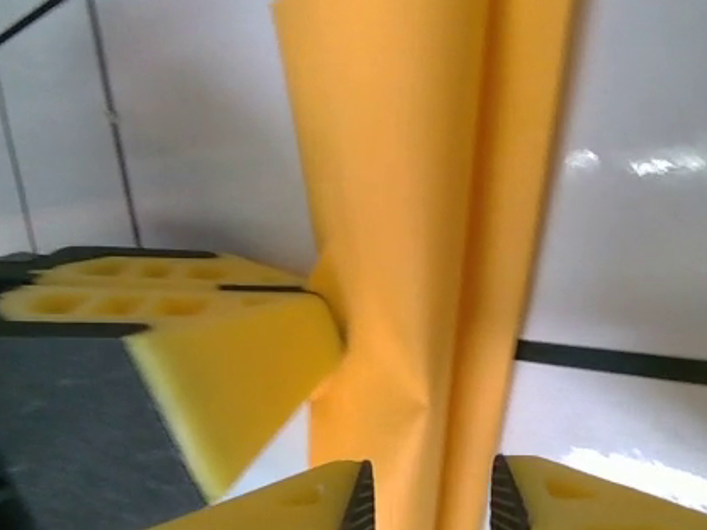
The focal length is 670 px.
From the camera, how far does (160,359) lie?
0.118 m

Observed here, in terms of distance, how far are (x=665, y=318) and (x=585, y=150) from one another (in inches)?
1.08

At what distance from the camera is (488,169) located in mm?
110

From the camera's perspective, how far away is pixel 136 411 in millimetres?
121

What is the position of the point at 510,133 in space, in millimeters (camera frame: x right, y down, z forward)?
(25, -21, 105)

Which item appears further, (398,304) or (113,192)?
(113,192)

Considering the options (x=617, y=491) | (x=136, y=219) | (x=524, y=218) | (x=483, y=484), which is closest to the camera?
(x=617, y=491)

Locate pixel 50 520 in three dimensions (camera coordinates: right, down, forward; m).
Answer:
(-0.056, 0.048, 0.132)

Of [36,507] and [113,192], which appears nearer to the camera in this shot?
[36,507]

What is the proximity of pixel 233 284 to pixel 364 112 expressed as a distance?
5.2cm

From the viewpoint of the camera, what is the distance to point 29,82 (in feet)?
0.839

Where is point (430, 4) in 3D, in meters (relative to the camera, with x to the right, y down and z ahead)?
(0.012, -0.039, 0.099)

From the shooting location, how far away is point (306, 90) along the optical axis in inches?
5.52

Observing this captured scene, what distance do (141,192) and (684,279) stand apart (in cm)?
16.2

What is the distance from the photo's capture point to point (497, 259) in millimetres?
113

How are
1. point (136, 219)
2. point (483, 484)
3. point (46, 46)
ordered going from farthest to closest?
point (46, 46)
point (136, 219)
point (483, 484)

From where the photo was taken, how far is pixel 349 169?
0.386ft

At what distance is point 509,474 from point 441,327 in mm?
37

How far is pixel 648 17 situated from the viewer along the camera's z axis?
8.6 cm

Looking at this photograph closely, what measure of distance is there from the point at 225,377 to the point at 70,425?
0.028m

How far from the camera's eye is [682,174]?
0.087 meters

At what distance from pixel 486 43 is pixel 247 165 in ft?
0.251

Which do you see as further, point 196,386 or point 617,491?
point 196,386
